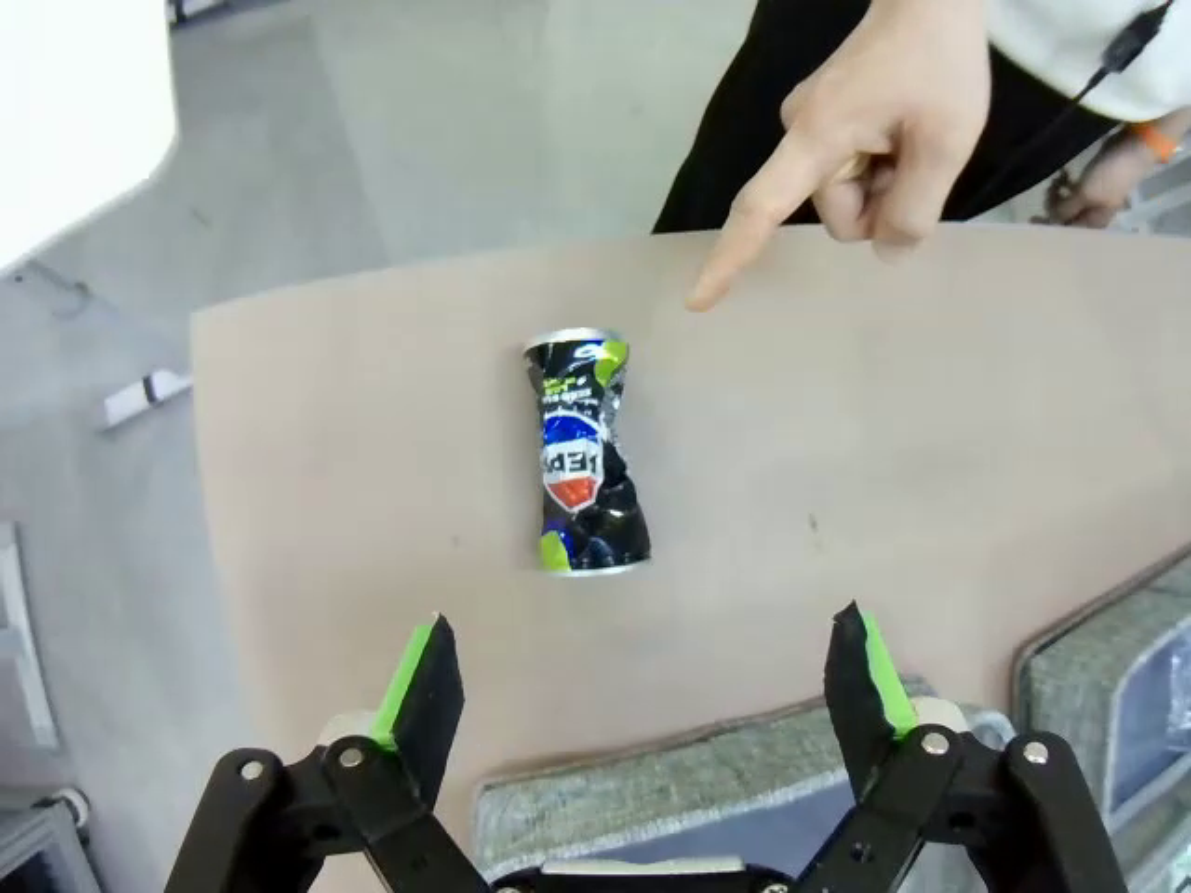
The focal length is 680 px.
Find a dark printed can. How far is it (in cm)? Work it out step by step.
Pixel: (592, 521)
Endpoints: (578, 330), (596, 572)
Apparent size = sqrt((596 - 578)^2 + (572 - 330)^2) = 243 px
Real size: about 10.7 cm
Distance from the camera = focal length * real size / apparent size = 680 * 10.7 / 243 = 29.9 cm
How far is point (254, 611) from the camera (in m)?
0.312
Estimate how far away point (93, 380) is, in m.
1.076
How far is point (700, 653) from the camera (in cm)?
34.5
